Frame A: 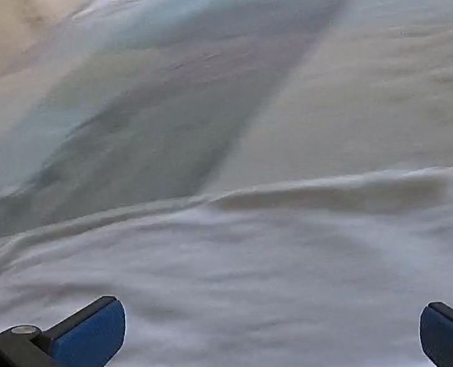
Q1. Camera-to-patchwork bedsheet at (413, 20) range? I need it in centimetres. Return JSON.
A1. {"answer_cm": 35}

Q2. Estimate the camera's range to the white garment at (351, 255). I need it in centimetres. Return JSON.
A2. {"answer_cm": 22}

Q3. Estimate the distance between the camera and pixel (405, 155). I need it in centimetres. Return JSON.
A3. {"answer_cm": 24}

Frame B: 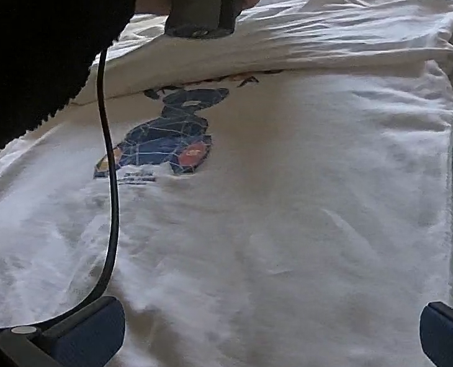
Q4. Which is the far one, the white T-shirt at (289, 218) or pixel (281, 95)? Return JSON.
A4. {"answer": "pixel (281, 95)"}

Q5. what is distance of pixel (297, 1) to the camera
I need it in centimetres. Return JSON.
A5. {"answer_cm": 51}

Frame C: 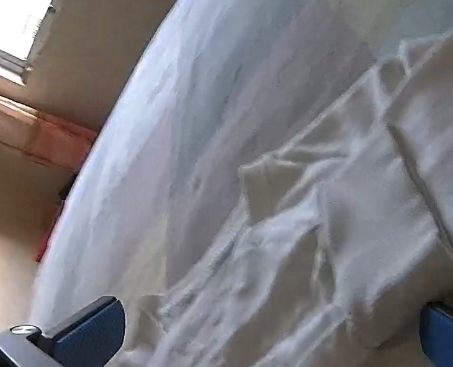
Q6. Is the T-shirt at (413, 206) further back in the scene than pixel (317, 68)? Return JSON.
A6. {"answer": false}

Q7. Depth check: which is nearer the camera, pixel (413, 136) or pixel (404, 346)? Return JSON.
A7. {"answer": "pixel (404, 346)"}

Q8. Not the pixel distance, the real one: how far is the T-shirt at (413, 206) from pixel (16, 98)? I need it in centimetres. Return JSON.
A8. {"answer_cm": 270}

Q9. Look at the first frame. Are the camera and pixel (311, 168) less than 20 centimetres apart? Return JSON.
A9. {"answer": false}

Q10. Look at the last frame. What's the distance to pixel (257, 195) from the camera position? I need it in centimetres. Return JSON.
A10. {"answer_cm": 28}

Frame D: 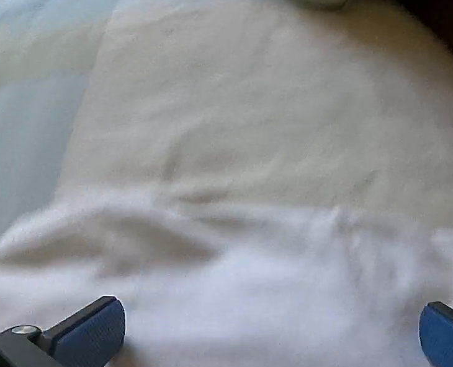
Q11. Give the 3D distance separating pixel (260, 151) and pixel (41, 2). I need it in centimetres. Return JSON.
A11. {"answer_cm": 39}

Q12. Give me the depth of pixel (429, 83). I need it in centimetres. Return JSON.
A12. {"answer_cm": 34}

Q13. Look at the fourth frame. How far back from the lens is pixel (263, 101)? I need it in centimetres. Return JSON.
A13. {"answer_cm": 32}

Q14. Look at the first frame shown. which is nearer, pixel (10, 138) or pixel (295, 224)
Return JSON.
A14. {"answer": "pixel (295, 224)"}

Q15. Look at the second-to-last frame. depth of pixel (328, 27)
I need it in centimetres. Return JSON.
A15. {"answer_cm": 30}

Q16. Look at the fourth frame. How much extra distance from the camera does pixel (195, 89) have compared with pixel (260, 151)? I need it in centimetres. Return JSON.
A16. {"answer_cm": 5}

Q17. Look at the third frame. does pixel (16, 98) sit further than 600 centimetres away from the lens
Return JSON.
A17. {"answer": false}

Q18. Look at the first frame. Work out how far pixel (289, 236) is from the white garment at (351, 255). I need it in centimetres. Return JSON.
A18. {"answer_cm": 4}

